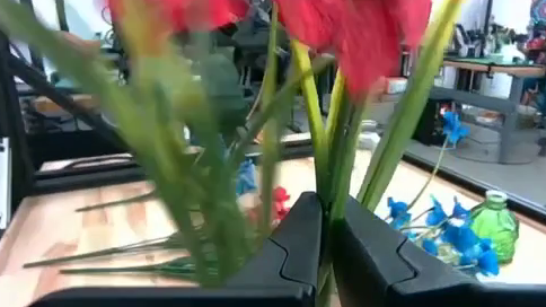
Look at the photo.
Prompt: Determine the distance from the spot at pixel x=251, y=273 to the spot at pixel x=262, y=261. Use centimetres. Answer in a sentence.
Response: The actual distance between the spot at pixel x=251, y=273 and the spot at pixel x=262, y=261 is close to 0.4 cm.

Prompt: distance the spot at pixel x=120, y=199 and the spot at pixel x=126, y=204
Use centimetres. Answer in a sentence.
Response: The vector from the spot at pixel x=120, y=199 to the spot at pixel x=126, y=204 has a length of 2.8 cm.

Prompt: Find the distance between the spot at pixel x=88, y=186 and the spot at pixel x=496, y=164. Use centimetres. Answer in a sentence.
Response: The vector from the spot at pixel x=88, y=186 to the spot at pixel x=496, y=164 has a length of 319.2 cm.

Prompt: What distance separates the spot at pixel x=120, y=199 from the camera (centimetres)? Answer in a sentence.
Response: Seen from the camera, the spot at pixel x=120, y=199 lies at a depth of 63.4 cm.

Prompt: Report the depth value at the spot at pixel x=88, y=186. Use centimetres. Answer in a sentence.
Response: From the viewpoint of this photo, the spot at pixel x=88, y=186 is 68.5 cm away.

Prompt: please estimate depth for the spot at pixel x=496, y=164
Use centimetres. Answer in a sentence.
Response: By my estimate, the spot at pixel x=496, y=164 is 296.7 cm from the camera.

